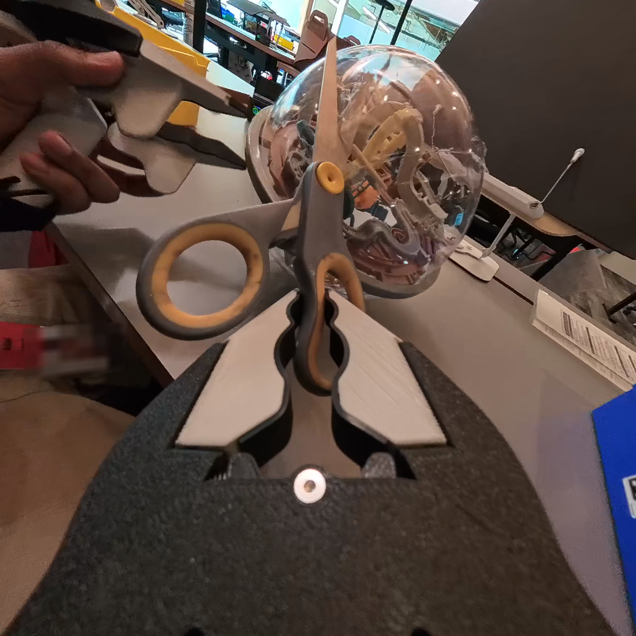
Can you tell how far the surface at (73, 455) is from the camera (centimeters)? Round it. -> 20cm
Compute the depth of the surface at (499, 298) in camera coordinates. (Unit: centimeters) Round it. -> 48cm
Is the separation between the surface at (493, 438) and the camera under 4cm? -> no
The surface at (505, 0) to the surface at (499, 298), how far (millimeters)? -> 496mm
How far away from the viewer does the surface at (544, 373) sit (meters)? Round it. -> 0.36m
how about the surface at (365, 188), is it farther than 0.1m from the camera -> yes
